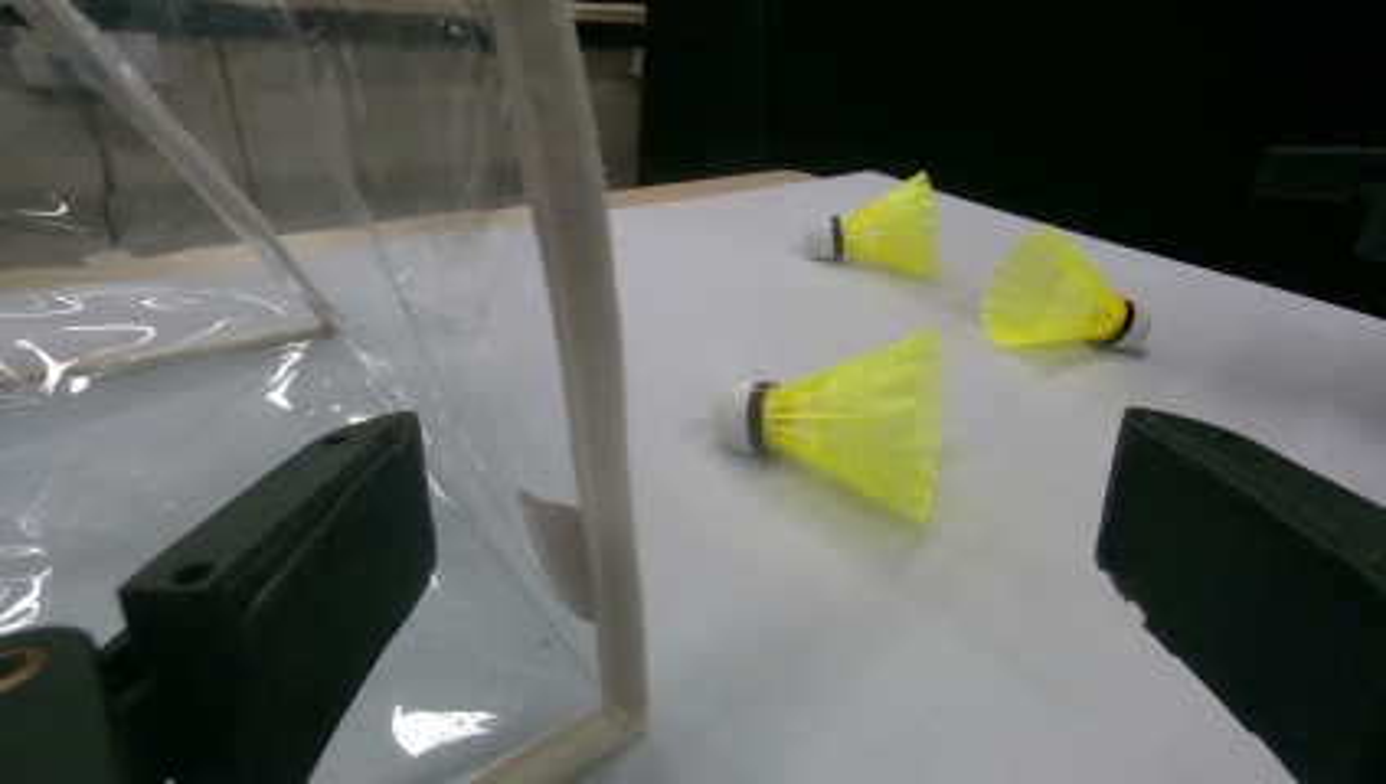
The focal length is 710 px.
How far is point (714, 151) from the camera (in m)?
1.484
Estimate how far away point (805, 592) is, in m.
0.213
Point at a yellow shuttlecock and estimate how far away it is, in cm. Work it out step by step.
Location: (848, 419)
Endpoints: (717, 426), (936, 426)
Apparent size = 936 − 717 = 219 px
Real size ≈ 7.8 cm
Distance = focal length × real size ÷ apparent size = 710 × 7.8 ÷ 219 = 25.3 cm
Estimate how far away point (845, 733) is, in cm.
17.3
